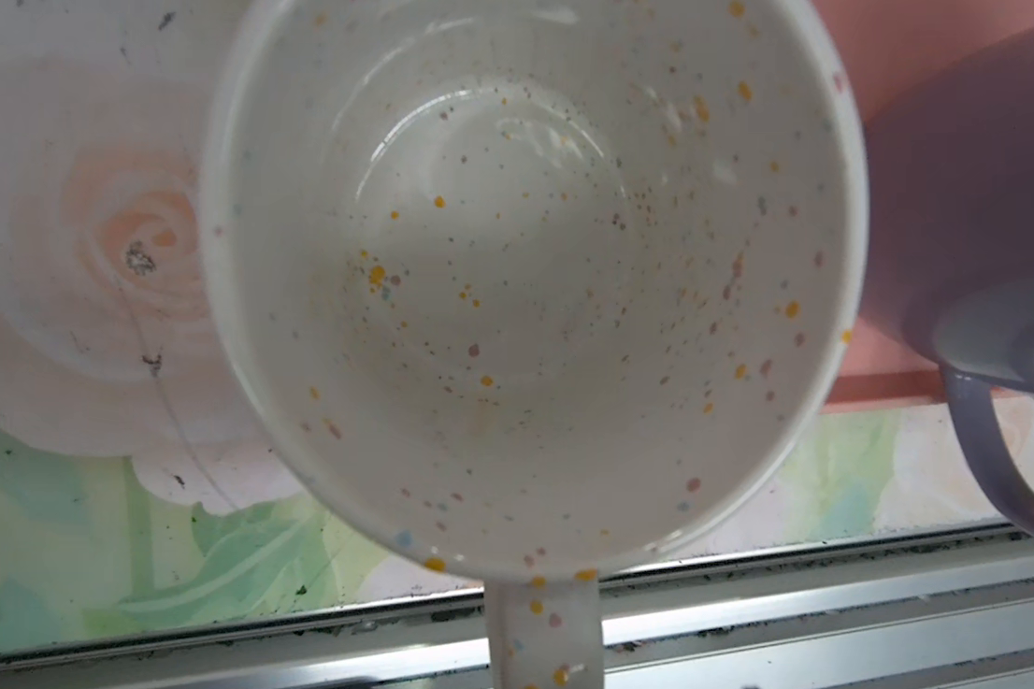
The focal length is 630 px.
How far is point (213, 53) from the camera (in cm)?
15.2
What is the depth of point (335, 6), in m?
0.081
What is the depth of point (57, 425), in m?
0.160
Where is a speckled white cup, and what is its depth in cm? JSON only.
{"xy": [532, 186], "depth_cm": 15.8}
